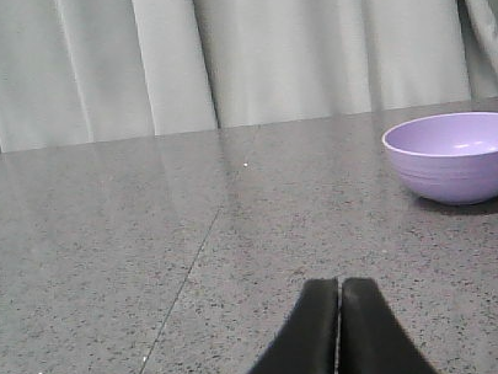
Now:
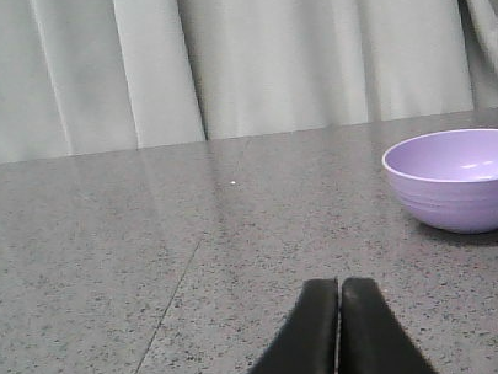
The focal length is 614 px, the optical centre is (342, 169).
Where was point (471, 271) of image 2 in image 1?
[460, 235]
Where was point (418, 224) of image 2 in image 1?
[415, 198]
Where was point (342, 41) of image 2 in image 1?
[346, 35]
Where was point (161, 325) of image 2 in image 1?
[187, 280]
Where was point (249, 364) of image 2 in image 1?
[265, 309]
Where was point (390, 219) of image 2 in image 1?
[390, 194]
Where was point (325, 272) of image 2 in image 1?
[330, 237]
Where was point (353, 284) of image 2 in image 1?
on the gripper
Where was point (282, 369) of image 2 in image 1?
on the gripper
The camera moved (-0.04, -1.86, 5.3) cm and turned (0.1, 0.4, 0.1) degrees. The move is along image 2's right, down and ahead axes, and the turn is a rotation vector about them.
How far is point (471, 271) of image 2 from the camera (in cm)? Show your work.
In image 1: (460, 235)
Lens distortion: small
With the camera's turn undone = (460, 235) rotated by (-0.1, -0.4, -0.1) degrees = (456, 236)
Shift in y = 236 - 271 = -35 px
Pixels from centre = 236 - 169 = 67 px
Depth = (focal length * move down - pixels from centre * move ahead) / shift = (614 * (-1.86) - 67 * 5.3) / (-35) = (-1142.04 - 355.1) / (-35) = -1497.14 / (-35) = 42.8 cm
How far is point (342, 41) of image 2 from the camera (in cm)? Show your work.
In image 1: (346, 35)
Lens distortion: small
With the camera's turn undone = (346, 35) rotated by (-0.1, -0.4, -0.1) degrees = (341, 36)
Shift in y = 36 - 41 = -5 px, too small to triangulate
Depth ≈ 84.9 cm
